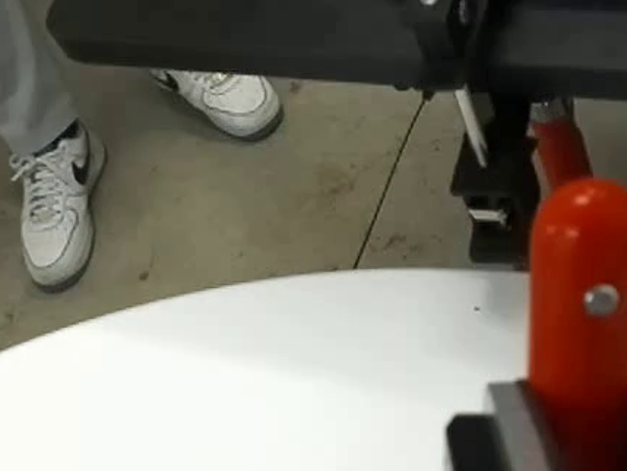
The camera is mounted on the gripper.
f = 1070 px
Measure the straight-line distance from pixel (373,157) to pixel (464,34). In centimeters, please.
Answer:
118.9 cm.
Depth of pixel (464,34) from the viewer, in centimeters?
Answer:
36.1 cm.
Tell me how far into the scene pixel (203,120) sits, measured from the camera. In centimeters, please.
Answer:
172.4 cm.
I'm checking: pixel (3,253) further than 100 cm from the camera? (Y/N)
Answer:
Y.
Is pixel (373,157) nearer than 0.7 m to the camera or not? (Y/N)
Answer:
N.
